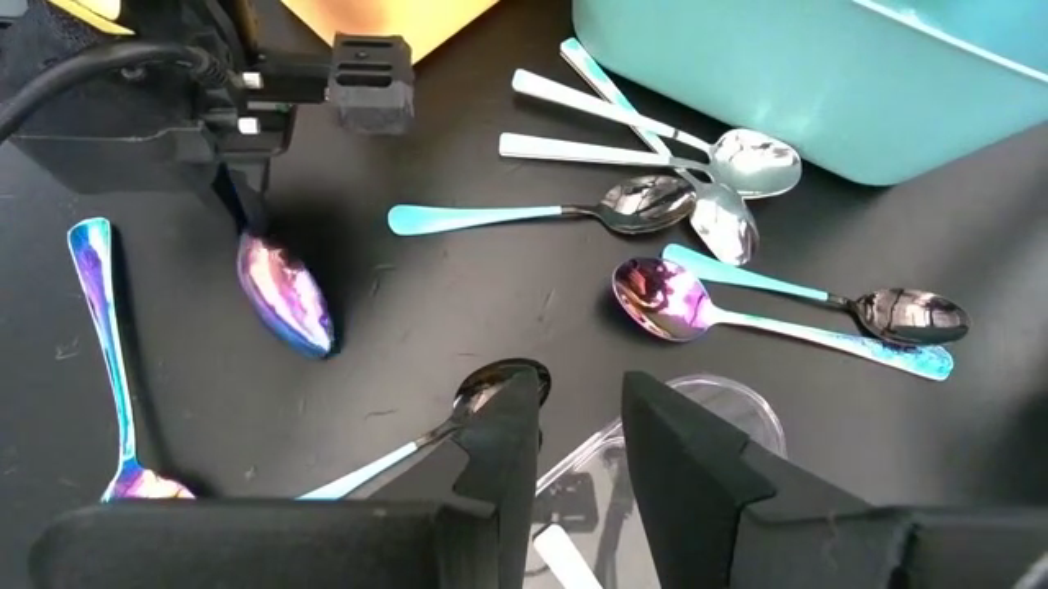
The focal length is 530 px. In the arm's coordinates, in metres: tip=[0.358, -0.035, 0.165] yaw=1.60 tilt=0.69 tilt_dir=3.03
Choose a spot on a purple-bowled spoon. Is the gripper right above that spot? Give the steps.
Purple-bowled spoon: at (665, 301)
Spot straight below the gripper: (514, 445)
Gap right in the picture ≈ 0.073 m
Gap up in the picture ≈ 0.069 m
Picture right, in the arm's axes = (cos(yaw), sin(yaw)) = (cos(1.60), sin(1.60)) = (-0.029, 1.000)
Picture up, in the arm's axes = (-sin(yaw), cos(yaw)) = (-1.000, -0.029)
Move = gap right × picture right + gap up × picture up = 0.073 × (-0.029, 1.000) + 0.069 × (-1.000, -0.029) = (-0.071, 0.071) m
Target = tip + move = (0.358, -0.035) + (-0.071, 0.071) = (0.287, 0.036) m
Distance to move = √((-0.071)² + 0.071²) = 0.100 m
Lined up (within 0.02 m)? 0.100 ≥ 0.02, so no
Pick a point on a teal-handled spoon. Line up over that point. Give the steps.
Teal-handled spoon: at (533, 213)
Spot straight below the gripper: (514, 445)
Gap right in the picture ≈ 0.009 m
Gap up in the picture ≈ 0.126 m
Picture right, in the arm's axes = (cos(yaw), sin(yaw)) = (cos(1.60), sin(1.60)) = (-0.029, 1.000)
Picture up, in the arm's axes = (-sin(yaw), cos(yaw)) = (-1.000, -0.029)
Move = gap right × picture right + gap up × picture up = 0.009 × (-0.029, 1.000) + 0.126 × (-1.000, -0.029) = (-0.126, 0.005) m
Target = tip + move = (0.358, -0.035) + (-0.126, 0.005) = (0.232, -0.030) m
Distance to move = √((-0.126)² + 0.005²) = 0.126 m
Lined up before moving (within 0.02 m)? 0.126 ≥ 0.02, so no
